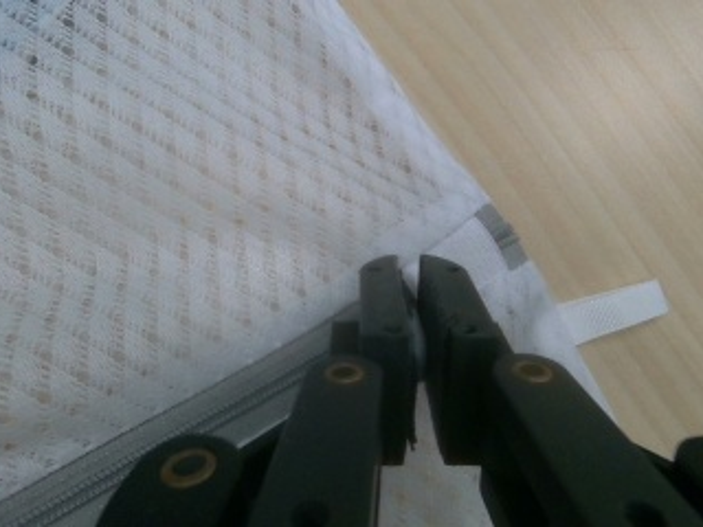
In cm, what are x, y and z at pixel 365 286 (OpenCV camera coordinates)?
(0.3, 0.4, 8.9)

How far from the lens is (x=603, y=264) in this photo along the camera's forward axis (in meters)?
0.137

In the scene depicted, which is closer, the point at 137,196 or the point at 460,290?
the point at 460,290

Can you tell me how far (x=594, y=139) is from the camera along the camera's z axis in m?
0.146

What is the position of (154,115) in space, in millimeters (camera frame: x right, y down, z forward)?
(-48, -36, 118)

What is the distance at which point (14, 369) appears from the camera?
10.1 cm

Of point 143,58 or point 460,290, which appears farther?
point 143,58

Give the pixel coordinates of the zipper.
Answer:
(124,460)

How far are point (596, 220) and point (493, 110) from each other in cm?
4.5

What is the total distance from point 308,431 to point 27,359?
3.02 inches

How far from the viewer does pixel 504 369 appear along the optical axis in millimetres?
67

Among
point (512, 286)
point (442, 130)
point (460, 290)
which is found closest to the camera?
point (460, 290)

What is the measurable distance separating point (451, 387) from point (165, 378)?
0.177 ft

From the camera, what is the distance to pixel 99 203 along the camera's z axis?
0.112 metres

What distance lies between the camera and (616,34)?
0.157 meters

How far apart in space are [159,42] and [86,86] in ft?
0.069

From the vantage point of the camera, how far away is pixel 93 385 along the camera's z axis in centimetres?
10.3

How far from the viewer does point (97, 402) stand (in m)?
0.092
